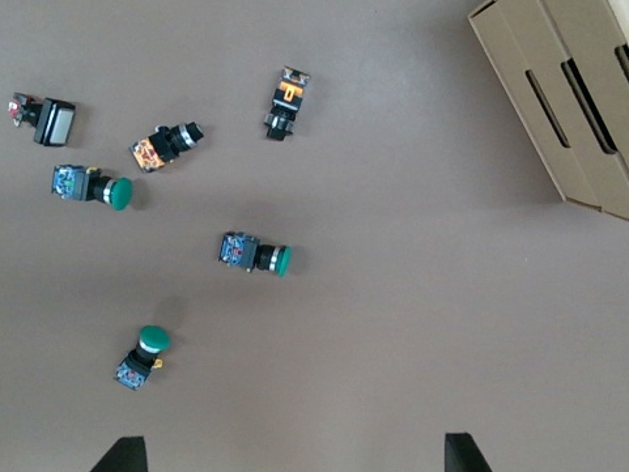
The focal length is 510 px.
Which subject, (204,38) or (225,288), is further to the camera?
(225,288)

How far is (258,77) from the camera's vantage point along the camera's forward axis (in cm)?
57.0

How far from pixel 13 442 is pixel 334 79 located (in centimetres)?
63.0

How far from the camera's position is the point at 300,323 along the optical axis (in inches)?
24.90

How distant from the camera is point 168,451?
67.5 cm

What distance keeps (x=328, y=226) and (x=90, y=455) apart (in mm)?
450

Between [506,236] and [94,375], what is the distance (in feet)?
1.801

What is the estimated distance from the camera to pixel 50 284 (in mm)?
626

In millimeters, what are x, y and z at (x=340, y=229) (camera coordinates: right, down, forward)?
(32, -7, 606)

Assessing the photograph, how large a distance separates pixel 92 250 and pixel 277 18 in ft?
1.132

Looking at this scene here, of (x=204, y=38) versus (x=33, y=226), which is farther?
(x=33, y=226)

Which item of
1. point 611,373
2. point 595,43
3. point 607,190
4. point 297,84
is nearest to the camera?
point 595,43

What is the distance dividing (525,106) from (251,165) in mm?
311

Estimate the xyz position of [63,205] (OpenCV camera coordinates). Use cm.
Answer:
(-29.5, -3.5, 60.4)

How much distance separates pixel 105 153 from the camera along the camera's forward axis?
590 millimetres

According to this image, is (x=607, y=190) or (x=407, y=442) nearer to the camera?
(x=607, y=190)

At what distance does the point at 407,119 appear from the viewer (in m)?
0.577

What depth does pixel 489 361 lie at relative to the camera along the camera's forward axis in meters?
0.641

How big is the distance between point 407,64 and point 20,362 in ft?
1.974

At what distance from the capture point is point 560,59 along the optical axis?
415mm

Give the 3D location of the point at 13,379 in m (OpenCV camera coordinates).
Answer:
(-0.389, 0.187, 0.654)

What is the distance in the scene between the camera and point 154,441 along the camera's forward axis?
67.2 cm

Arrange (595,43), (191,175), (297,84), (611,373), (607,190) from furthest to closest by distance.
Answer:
(611,373)
(191,175)
(297,84)
(607,190)
(595,43)
